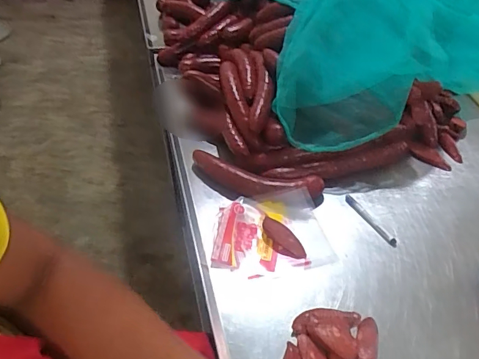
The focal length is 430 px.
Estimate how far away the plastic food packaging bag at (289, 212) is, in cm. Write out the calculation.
Endpoints: (210, 254), (336, 254)
Real span ≈ 22.3 cm
Span in the image = 336 − 210 = 126 px
Depth = focal length × real span / span in the image = 430 × 22.3 / 126 = 76.1 cm
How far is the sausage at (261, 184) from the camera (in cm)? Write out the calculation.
Endpoints: (193, 161), (323, 190)
Real span ≈ 25.8 cm
Span in the image = √((323 − 193)² + (190 − 161)²) = 133 px
Depth = focal length × real span / span in the image = 430 × 25.8 / 133 = 83.4 cm
